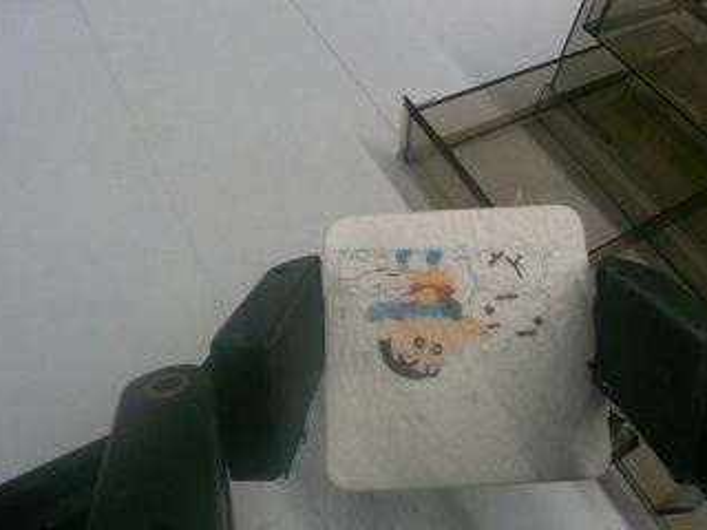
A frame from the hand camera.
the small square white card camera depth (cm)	8.5
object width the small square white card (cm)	4.9
